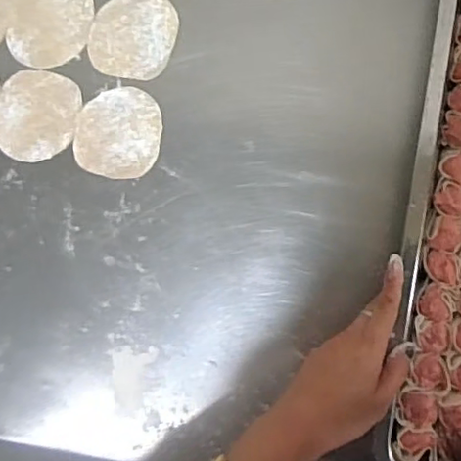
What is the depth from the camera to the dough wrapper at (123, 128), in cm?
56.1
